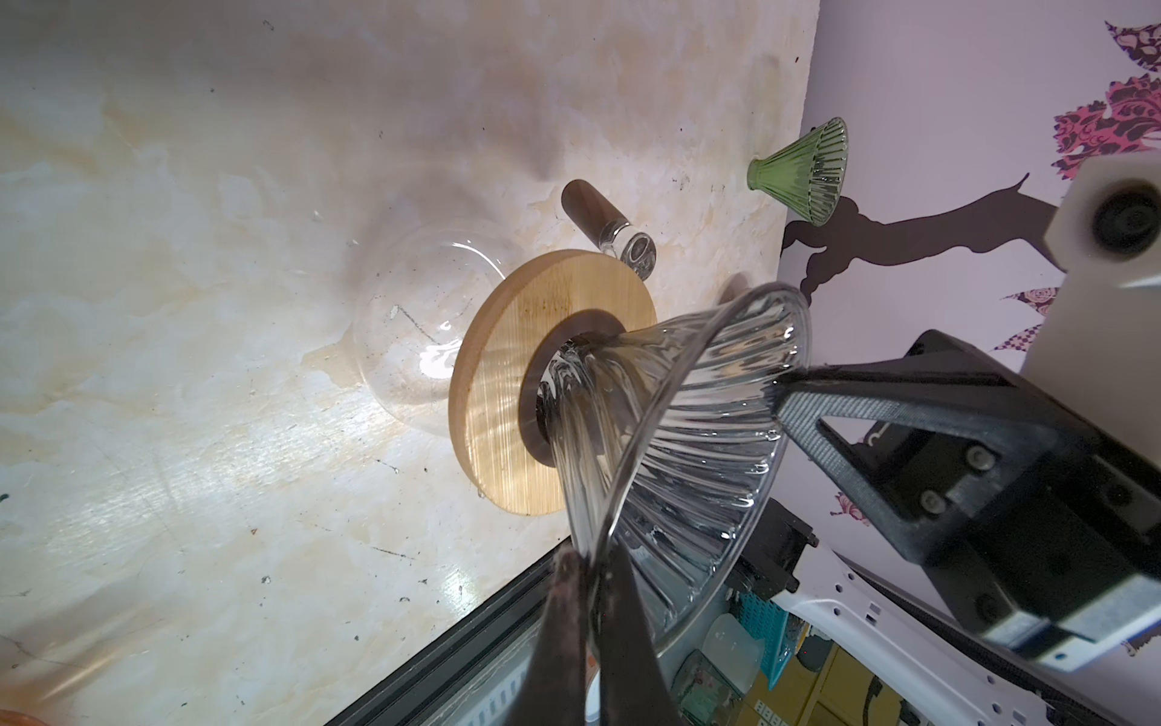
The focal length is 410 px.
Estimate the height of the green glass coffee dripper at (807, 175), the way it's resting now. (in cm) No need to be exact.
8 centimeters
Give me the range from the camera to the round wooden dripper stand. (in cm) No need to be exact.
14 centimeters
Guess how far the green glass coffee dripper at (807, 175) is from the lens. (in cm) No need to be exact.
39 centimeters
